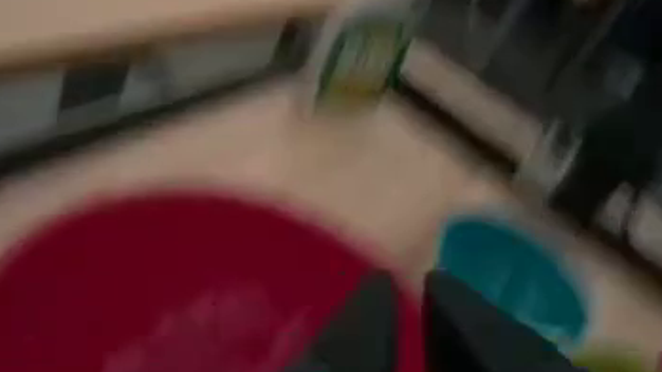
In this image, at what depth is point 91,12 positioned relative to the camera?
60.8 centimetres

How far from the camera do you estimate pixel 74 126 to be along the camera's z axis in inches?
20.34

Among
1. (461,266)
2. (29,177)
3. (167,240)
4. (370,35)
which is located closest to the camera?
(167,240)

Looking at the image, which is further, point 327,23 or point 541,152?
point 541,152

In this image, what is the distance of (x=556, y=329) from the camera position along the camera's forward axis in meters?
0.51

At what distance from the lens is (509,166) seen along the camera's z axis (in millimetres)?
773

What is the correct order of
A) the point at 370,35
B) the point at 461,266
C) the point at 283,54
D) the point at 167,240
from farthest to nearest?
the point at 283,54
the point at 370,35
the point at 461,266
the point at 167,240

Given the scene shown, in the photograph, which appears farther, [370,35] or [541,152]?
[541,152]

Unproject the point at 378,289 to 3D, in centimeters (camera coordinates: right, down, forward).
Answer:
(0.8, 1.6, 9.7)

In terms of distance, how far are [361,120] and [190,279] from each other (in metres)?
0.40

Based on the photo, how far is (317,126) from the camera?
688mm

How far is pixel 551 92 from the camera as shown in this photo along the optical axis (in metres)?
3.47

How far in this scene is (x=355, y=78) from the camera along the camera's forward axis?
27.74 inches

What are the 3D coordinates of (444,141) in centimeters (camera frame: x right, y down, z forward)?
(14.6, -5.7, 78.2)

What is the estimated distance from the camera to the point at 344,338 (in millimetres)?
77

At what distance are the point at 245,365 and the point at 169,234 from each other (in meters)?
0.10

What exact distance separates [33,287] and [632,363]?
432mm

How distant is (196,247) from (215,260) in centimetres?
1.5

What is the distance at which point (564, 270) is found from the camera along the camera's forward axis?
0.56 meters

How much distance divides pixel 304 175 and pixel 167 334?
266 millimetres

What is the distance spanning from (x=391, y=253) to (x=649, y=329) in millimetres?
317

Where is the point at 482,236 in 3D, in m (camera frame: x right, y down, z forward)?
(0.143, 0.047, 0.570)

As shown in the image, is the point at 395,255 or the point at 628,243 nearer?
the point at 395,255
